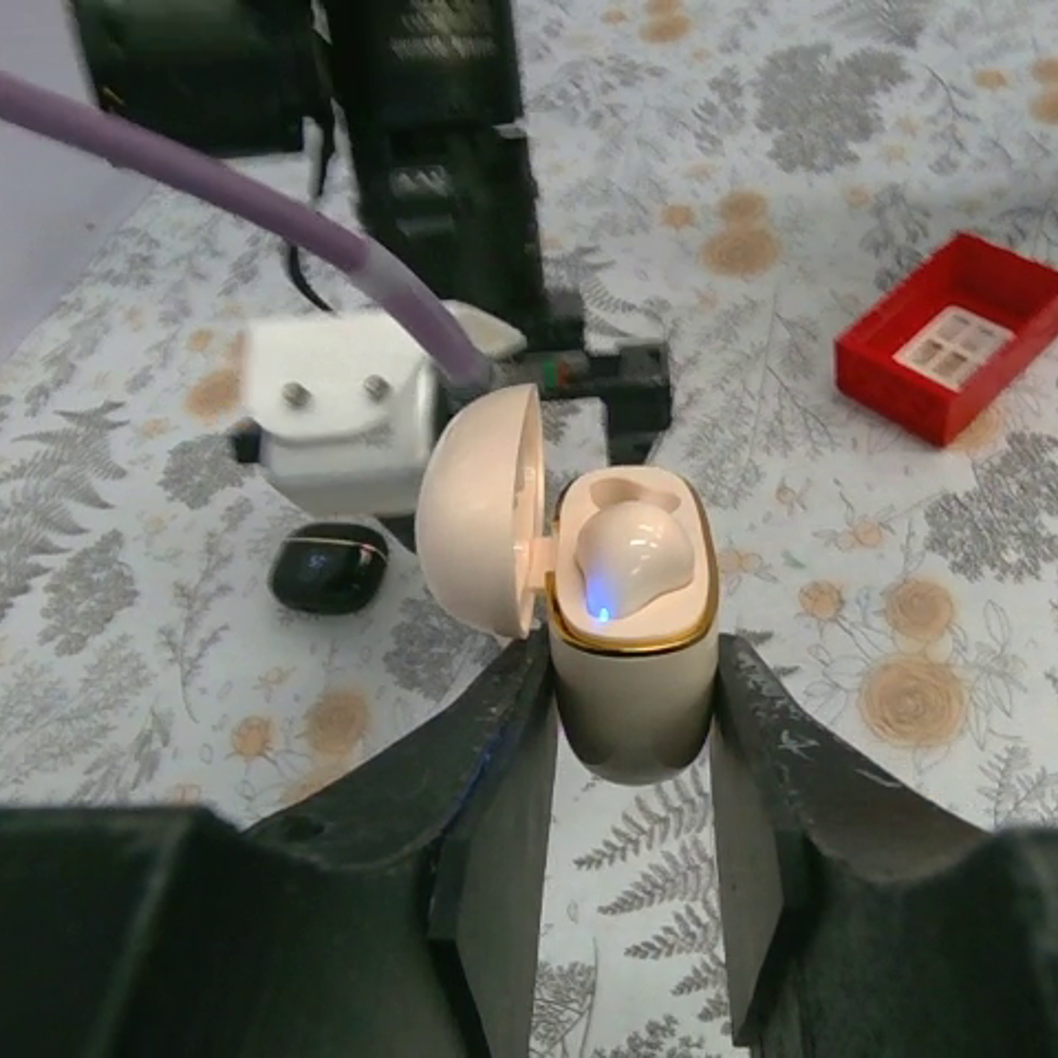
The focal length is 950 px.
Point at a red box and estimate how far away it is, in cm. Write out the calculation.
Location: (962, 325)
Edge pixels: (903, 282), (1006, 385)
Span in the image = sqrt((1006 - 903)^2 + (385 - 282)^2) = 146 px
True span: about 7.2 cm
Distance from the camera = focal length * true span / span in the image = 950 * 7.2 / 146 = 46.8 cm
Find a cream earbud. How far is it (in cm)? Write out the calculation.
Location: (638, 560)
Edge pixels: (585, 578), (681, 529)
Span in the image = sqrt((681 - 585)^2 + (578 - 529)^2) = 108 px
True span: about 1.4 cm
Distance from the camera = focal length * true span / span in the image = 950 * 1.4 / 108 = 12.3 cm
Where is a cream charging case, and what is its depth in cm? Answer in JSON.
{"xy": [638, 660], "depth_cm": 11.5}
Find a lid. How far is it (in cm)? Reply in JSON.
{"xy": [481, 545], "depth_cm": 11.1}
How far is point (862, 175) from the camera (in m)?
0.560
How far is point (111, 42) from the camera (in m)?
0.232
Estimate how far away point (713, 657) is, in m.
0.123
